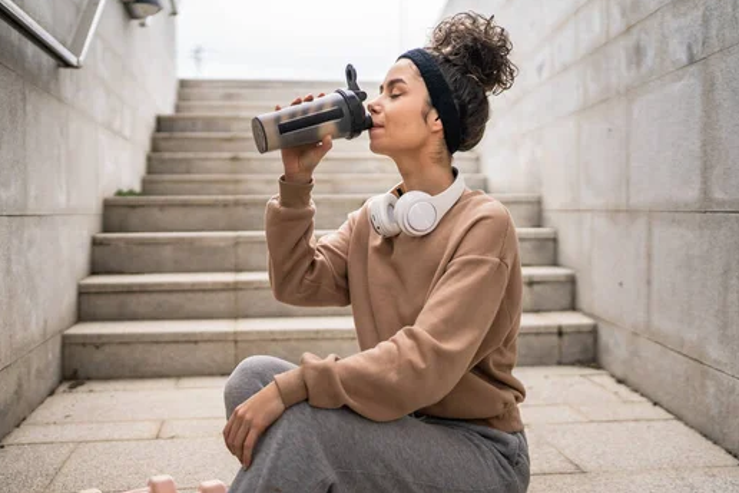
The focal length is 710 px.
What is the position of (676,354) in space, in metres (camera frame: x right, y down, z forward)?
(1.10, 0.39, 2.55)

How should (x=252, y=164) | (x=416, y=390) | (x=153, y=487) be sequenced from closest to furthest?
1. (x=416, y=390)
2. (x=153, y=487)
3. (x=252, y=164)

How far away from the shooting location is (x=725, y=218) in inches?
87.9

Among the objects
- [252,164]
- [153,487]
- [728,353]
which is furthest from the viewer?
[252,164]

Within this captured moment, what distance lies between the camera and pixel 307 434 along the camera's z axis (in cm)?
118

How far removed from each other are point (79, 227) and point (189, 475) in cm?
176

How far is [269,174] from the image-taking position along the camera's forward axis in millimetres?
4986

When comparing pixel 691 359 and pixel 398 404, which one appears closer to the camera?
pixel 398 404

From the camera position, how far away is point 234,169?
5.08 metres

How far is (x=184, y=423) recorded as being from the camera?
249 centimetres

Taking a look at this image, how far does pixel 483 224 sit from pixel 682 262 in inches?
56.9

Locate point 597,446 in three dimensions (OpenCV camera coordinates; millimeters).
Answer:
(728, 637, 2259)

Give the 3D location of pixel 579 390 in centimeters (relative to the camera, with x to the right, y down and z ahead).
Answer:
(85, 59, 289)

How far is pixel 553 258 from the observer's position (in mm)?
3849

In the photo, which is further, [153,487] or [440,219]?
[153,487]

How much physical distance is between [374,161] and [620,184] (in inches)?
97.7

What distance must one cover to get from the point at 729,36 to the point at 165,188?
3577 mm

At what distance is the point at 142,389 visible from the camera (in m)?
2.95

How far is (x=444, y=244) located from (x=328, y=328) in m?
1.83

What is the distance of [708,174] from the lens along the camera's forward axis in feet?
7.61

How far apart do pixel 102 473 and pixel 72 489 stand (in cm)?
12

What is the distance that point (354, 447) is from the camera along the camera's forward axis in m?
1.22

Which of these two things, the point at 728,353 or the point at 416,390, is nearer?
the point at 416,390
